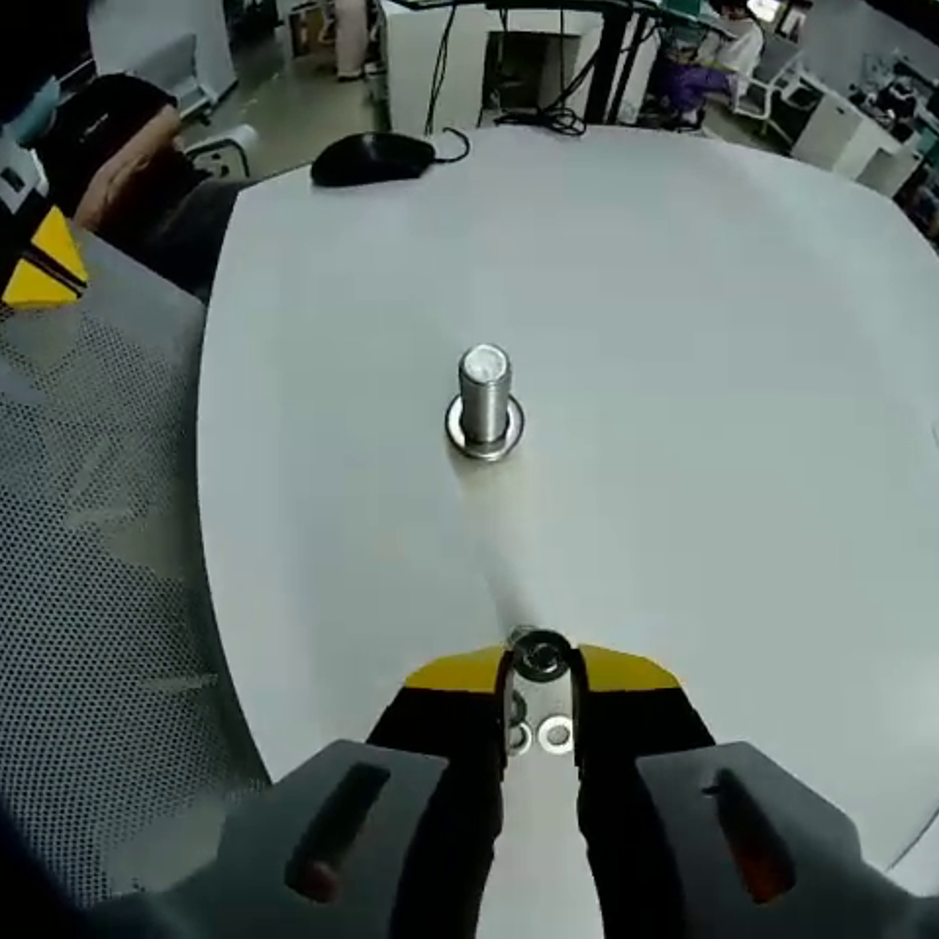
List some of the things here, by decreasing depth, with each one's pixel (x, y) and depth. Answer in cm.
- black computer mouse: [357, 159]; 25.3 cm
- small metal washer: [500, 447]; 18.6 cm
- silver metal bolt: [485, 422]; 16.9 cm

